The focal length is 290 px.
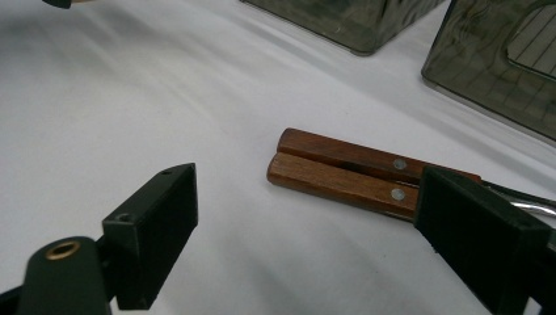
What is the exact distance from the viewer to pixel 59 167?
0.158 metres

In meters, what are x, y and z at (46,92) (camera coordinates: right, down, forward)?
(-0.162, -0.046, 0.198)

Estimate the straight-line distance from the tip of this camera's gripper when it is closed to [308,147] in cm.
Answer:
3.4

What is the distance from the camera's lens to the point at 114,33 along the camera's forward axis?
24.2 cm

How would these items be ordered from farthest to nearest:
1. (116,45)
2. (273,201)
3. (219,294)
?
(116,45) → (273,201) → (219,294)

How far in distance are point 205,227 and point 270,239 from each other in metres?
0.031

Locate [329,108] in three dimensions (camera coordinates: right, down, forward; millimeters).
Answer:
(32, -30, 174)

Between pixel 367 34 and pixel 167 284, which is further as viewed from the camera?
pixel 367 34

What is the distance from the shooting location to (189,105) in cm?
18.2

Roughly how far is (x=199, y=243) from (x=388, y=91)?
5.62 inches

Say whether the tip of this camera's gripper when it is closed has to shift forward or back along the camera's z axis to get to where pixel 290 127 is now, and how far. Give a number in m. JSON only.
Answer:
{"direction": "forward", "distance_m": 0.040}

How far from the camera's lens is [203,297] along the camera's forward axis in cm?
11.4

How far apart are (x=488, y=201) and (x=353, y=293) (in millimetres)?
64

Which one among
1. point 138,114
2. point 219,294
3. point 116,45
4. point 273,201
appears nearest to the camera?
point 219,294

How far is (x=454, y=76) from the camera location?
167 millimetres

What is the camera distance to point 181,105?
18.2cm

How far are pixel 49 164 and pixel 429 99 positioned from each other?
8.90 inches

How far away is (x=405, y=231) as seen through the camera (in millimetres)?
126

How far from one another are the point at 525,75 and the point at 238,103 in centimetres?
15.3

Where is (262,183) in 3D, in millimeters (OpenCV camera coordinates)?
(-7, 13, 145)

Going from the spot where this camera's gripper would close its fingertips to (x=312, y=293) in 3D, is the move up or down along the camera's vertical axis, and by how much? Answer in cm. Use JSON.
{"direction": "down", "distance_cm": 4.7}

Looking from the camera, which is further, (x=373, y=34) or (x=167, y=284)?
(x=373, y=34)

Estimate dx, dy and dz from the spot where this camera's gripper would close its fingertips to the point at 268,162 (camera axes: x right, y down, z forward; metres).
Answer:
(-0.014, -0.004, 0.040)

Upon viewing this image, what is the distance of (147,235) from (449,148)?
15.2 cm

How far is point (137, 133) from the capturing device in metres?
0.170

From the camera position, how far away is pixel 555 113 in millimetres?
140
